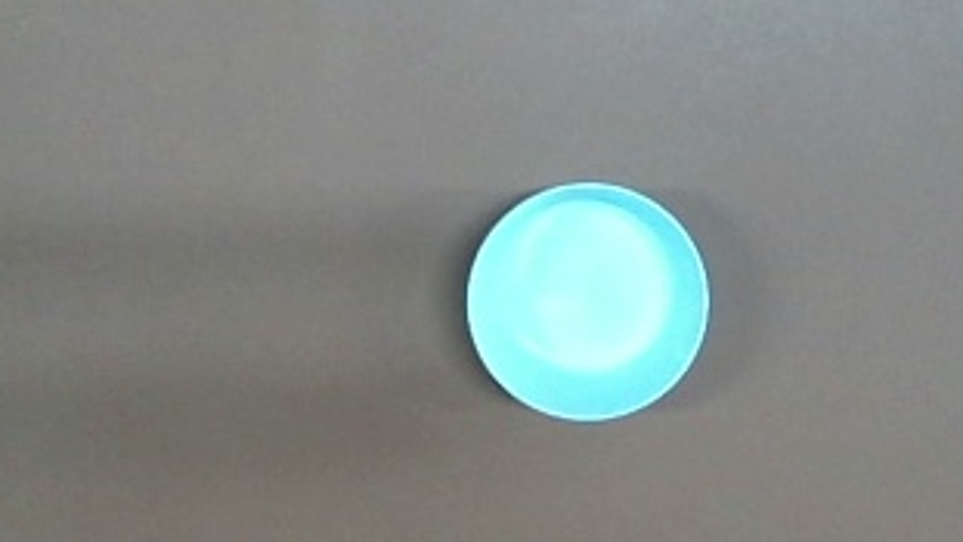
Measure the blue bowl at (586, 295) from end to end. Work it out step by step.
Real size ≈ 12.2 cm
Edges: (469, 301), (707, 301)
Size in pixels = 707 - 469 = 238 px
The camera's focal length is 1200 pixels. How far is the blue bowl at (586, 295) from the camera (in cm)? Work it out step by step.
Distance from the camera = focal length * real size / size in pixels = 1200 * 12.2 / 238 = 61.5 cm
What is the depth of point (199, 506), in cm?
66.4
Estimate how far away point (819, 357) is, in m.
0.642
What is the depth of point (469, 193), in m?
0.632
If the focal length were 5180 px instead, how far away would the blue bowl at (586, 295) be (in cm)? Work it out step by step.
Distance from the camera = focal length * real size / size in pixels = 5180 * 12.2 / 238 = 265.5 cm
